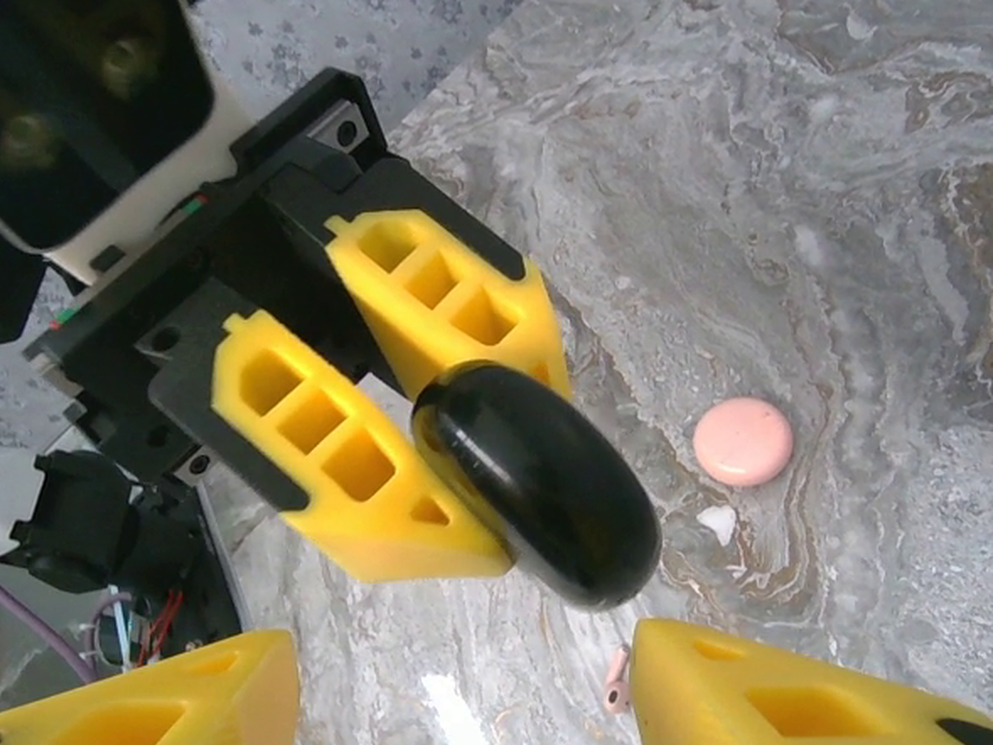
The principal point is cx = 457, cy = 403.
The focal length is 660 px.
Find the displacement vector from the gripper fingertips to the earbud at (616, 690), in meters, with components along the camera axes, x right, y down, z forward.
(0.079, 0.108, 0.236)
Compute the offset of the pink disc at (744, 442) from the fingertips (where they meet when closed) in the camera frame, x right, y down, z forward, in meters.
(0.149, -0.015, 0.249)
